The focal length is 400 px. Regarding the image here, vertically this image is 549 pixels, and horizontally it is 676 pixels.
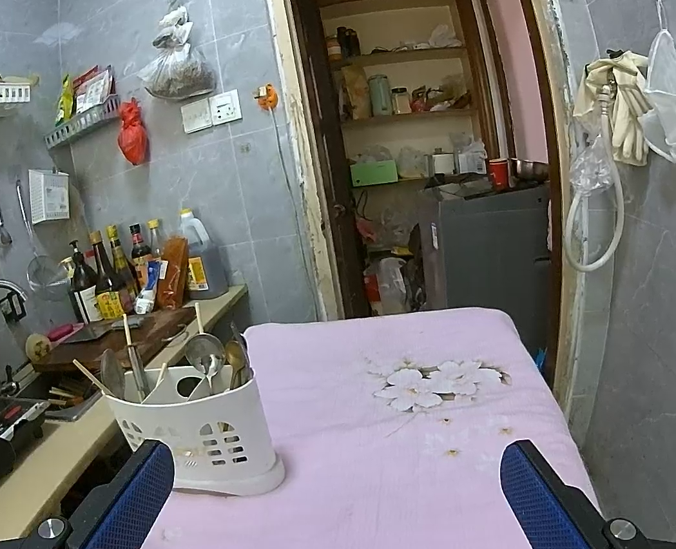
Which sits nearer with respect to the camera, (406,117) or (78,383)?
(78,383)

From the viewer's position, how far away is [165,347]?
29.67 inches

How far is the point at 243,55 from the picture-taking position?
922 millimetres

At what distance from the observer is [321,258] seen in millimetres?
1070

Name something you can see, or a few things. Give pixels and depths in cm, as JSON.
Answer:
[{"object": "caddy", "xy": [196, 435], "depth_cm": 34.0}]

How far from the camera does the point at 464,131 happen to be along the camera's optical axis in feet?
7.05

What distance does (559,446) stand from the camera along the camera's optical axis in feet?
1.12

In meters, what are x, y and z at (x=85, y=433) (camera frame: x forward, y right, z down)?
(0.482, -0.391, 0.230)

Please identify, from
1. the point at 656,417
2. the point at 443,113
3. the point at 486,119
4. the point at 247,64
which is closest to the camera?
the point at 656,417

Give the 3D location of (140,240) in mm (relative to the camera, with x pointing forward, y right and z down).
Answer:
(1068, -578, -115)

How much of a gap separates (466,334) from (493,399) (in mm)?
184

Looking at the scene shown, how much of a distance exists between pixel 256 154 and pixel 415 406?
0.78 m

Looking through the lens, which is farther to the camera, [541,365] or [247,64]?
[541,365]

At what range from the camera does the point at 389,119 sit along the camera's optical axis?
218.2 centimetres

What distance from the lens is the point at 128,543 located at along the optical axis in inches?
2.62

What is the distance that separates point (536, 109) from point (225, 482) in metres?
1.72

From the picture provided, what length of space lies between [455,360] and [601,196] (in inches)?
26.54

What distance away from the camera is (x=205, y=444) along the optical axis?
13.56 inches
